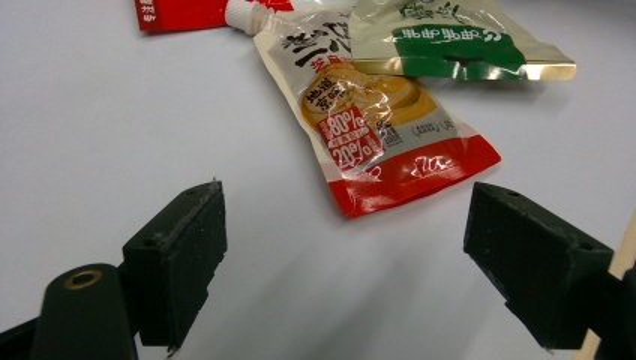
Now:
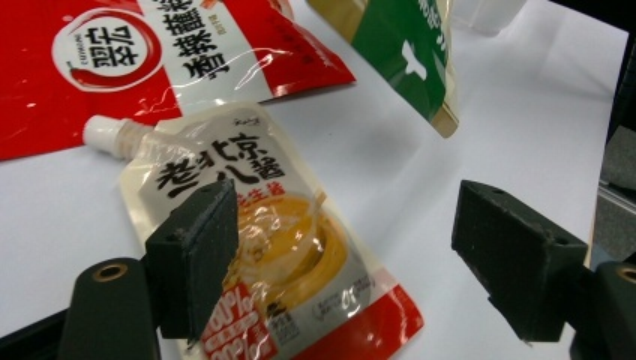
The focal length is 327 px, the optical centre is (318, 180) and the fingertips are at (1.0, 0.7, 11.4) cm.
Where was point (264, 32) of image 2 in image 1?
out of view
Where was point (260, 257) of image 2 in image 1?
[370, 91]
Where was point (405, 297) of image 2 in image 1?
[485, 142]
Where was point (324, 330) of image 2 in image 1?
[421, 143]
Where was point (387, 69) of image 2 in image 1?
out of view
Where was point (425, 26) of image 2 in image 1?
out of view
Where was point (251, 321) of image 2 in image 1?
[362, 133]
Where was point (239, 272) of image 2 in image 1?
[353, 99]
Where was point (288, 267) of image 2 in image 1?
[392, 101]
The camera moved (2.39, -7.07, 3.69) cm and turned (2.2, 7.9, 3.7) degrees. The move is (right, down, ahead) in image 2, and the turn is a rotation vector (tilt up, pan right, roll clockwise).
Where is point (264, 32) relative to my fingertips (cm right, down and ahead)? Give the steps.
Match in image 1: out of view, so can't triangulate
Depth ≈ 23.8 cm
Right of the camera = (x - centre x) · depth / focal length = (264 - 318) · 23.8 / 327 = -3.9 cm
Down from the camera = (y - centre y) · depth / focal length = (32 - 180) · 23.8 / 327 = -10.8 cm
Offset = (right, down, depth) - fingertips = (-3.9, -10.8, 23.8) - (1.0, 0.7, 11.4) = (-4.9, -11.5, 12.4) cm
If I closed now, would that point be between the fingertips? no
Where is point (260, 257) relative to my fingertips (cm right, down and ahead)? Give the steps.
Match in image 1: (370, 91)
Lens distortion: small
Corrected for the turn = (370, 91) rotated by (-2.2, -7.9, -3.7) degrees = (319, 104)
Parallax in y = 104 - 257 = -153 px
Pixels from centre = 104 - 180 = -76 px
Depth = (focal length · move down - pixels from centre · move ahead) / parallax = (327 · (-7.07) - (-76) · 3.69) / (-153) = (-2311.89 - (-280.44)) / (-153) = -2031.45 / (-153) = 13.3 cm
Right of the camera = (x - centre x) · depth / focal length = (260 - 318) · 13.3 / 327 = -2.4 cm
Down from the camera = (y - centre y) · depth / focal length = (257 - 180) · 13.3 / 327 = 3.1 cm
Offset = (right, down, depth) - fingertips = (-2.4, 3.1, 13.3) - (1.0, 0.7, 11.4) = (-3.4, 2.4, 1.9) cm
If I closed now, would that point be between the fingertips? no
